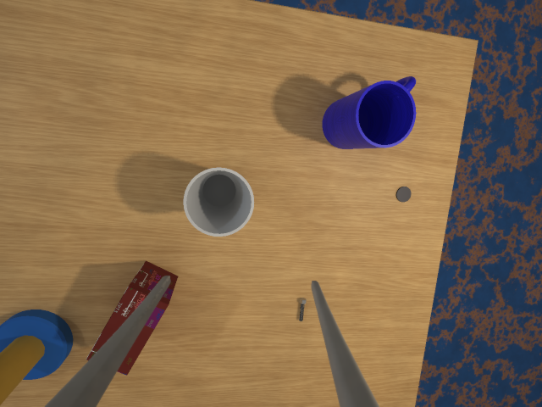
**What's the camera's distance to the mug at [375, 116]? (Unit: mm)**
410 millimeters

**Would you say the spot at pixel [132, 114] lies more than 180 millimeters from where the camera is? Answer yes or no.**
yes

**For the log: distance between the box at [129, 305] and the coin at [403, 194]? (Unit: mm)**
401 millimeters

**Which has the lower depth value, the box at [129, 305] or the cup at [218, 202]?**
the box

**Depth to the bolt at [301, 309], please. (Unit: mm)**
459 millimeters

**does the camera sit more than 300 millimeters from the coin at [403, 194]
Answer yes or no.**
yes

